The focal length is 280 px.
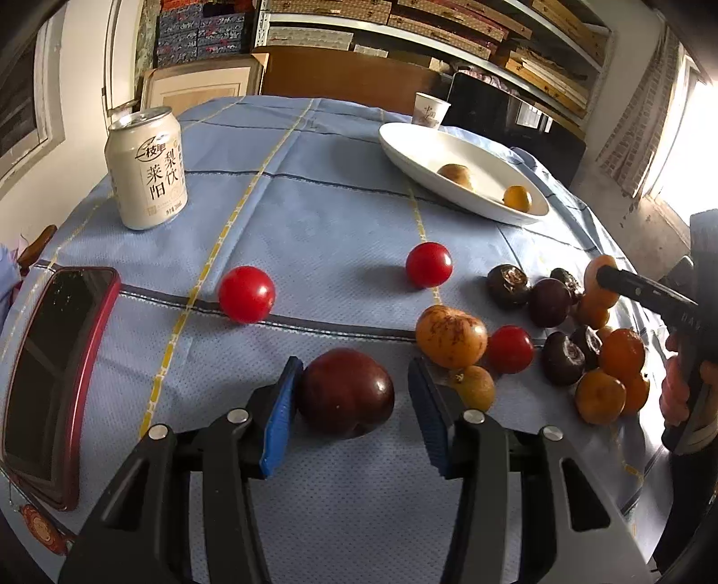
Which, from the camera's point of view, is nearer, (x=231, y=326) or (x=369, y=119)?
(x=231, y=326)

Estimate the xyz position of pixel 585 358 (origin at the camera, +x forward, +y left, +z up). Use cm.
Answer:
(15.8, -18.2, -4.9)

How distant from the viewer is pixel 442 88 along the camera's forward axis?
3.282 feet

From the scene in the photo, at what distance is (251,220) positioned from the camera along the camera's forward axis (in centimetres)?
20.0

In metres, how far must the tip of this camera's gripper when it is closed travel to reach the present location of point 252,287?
0.064

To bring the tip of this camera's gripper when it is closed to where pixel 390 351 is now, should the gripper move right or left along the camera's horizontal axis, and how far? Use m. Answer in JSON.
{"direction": "right", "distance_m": 0.020}

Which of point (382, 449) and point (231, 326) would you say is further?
point (231, 326)

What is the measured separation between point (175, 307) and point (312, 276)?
0.089 metres

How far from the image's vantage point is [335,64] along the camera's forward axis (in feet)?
3.015

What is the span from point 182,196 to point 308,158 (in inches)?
6.16

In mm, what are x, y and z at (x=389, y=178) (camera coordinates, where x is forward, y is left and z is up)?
(289, -39, 132)

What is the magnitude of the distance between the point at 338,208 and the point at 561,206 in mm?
456

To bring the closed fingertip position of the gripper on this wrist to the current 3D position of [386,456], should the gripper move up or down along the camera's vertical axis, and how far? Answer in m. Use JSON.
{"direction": "down", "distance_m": 0.038}

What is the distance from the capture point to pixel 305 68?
0.920m

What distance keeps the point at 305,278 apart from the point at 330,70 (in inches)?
50.06

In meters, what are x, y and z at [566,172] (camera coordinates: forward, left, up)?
(1.174, -1.271, 0.747)

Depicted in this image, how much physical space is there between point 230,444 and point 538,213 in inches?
15.25

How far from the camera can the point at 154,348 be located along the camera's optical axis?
11.9 cm

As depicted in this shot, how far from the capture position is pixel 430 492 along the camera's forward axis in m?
0.100

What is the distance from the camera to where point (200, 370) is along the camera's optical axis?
120 mm

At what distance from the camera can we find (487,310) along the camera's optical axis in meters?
0.189

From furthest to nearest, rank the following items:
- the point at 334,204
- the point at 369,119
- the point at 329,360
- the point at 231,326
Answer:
the point at 369,119
the point at 334,204
the point at 231,326
the point at 329,360

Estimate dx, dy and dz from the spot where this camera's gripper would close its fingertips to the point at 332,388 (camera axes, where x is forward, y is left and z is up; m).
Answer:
(-0.035, 0.008, 0.002)

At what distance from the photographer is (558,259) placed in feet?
0.898

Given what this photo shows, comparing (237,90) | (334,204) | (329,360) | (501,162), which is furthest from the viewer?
(237,90)

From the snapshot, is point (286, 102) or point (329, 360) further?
point (286, 102)

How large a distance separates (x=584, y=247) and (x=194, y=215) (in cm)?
52.6
